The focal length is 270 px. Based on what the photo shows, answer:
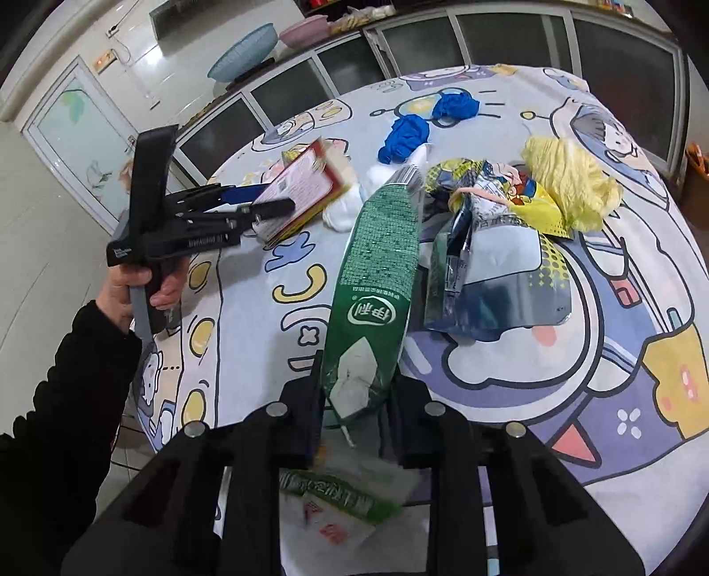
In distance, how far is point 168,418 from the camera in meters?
0.209

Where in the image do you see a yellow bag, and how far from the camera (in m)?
[572,182], 0.142 m

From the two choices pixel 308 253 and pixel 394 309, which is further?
pixel 308 253

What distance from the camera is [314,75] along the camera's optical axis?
122.9cm

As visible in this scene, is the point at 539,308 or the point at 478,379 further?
the point at 478,379

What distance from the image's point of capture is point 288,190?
0.243 metres

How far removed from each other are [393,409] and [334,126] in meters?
0.481

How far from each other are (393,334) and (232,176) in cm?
53.9

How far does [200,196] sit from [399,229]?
0.730 ft

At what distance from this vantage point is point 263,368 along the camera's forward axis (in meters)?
0.197

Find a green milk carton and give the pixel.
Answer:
(377,275)

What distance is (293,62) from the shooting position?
1.107 metres

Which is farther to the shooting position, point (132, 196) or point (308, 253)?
point (308, 253)

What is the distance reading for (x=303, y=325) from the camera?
205 millimetres

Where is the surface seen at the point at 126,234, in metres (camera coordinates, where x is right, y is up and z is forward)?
(-0.177, 0.042, 0.154)

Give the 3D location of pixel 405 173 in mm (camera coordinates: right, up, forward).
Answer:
(29, 65, 143)

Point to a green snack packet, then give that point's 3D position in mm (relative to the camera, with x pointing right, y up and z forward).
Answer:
(337, 496), at (-9, -107, 110)

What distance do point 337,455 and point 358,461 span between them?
0.014m

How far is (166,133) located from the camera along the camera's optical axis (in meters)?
0.136

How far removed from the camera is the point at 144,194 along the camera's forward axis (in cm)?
14.9
